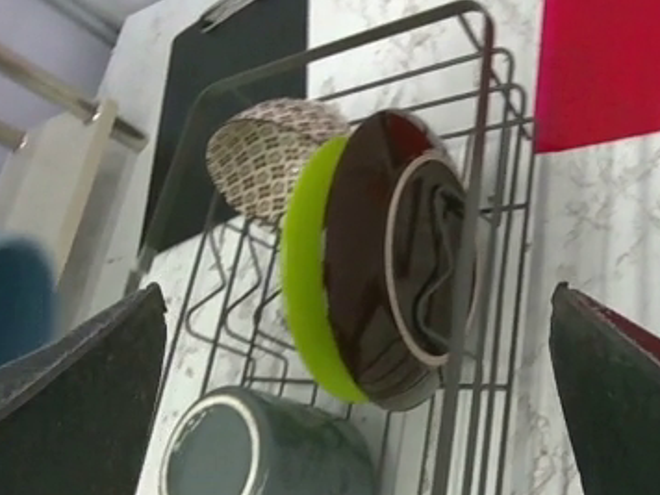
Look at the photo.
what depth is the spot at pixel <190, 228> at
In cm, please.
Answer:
68.1cm
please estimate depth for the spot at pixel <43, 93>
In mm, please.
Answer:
726mm
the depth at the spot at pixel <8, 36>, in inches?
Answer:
36.2in
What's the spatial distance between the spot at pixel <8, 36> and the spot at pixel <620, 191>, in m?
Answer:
0.805m
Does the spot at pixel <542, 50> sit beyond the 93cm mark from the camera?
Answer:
No
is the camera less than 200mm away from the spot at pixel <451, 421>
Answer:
No
